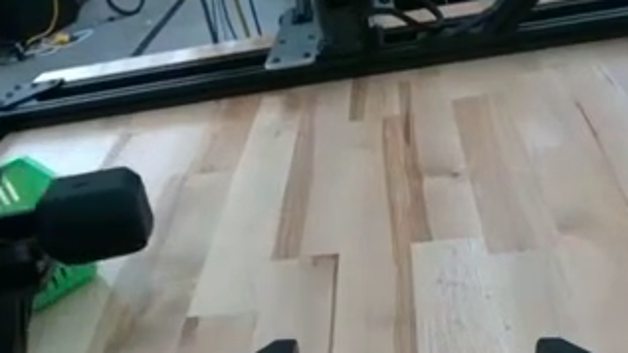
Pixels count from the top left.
depth from camera for the point at (272,290)
A) 36.6 centimetres B) 19.9 centimetres
A) 36.6 centimetres
In this picture, how far from the camera is the point at (191,240)?
A) 291.7 centimetres B) 154.2 centimetres C) 81.5 centimetres D) 43.1 centimetres
D) 43.1 centimetres
Is the point at (292,318) nearer than 16 centimetres to the camera or not?
A) Yes B) No
B) No
The point at (333,58) further away than the point at (325,288)?
A) Yes B) No
A) Yes
Relative to the camera, is the point at (430,185) farther off than the point at (549,264)?
A) Yes B) No
A) Yes
distance the point at (549,264) and the point at (272,290)
A) 33.2 centimetres B) 15.5 centimetres
B) 15.5 centimetres
what is distance between the point at (325,288) and the point at (333,58)
A) 20.5 centimetres B) 13.4 centimetres C) 31.6 centimetres D) 8.7 centimetres
C) 31.6 centimetres
